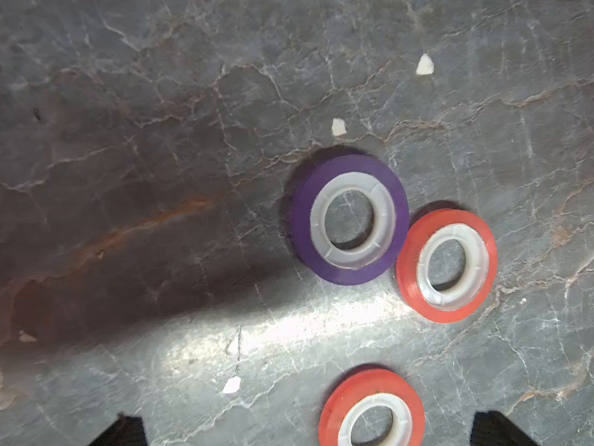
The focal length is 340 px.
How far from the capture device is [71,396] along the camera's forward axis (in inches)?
5.42

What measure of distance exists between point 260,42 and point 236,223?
0.223ft

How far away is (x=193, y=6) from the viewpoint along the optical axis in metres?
0.132

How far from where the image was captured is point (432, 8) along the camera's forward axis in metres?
0.153

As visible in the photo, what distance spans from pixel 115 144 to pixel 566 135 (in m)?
0.215

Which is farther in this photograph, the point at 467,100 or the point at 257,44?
the point at 467,100

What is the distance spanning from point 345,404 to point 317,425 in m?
0.019

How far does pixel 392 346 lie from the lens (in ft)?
0.553

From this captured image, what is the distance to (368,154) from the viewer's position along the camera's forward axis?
0.154m

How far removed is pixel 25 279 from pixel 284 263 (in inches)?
3.81

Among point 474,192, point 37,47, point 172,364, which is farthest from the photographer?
point 474,192

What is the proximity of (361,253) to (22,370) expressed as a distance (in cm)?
14.1

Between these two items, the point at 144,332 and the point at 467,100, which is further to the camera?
the point at 467,100

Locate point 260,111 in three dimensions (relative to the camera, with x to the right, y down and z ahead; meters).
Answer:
(-0.015, -0.042, 0.142)

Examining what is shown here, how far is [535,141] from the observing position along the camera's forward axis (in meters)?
0.174

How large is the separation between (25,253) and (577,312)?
275 mm

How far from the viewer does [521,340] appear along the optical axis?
0.187m

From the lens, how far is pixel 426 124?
15.9 cm

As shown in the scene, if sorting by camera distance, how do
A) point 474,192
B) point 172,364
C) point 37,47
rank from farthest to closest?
point 474,192
point 172,364
point 37,47

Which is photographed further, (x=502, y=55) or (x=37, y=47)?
(x=502, y=55)

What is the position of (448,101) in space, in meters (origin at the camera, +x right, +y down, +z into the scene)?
(0.071, -0.053, 0.160)

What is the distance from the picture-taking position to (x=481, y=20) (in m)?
0.159

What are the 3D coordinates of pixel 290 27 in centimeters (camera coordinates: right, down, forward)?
(-0.2, -7.3, 14.0)
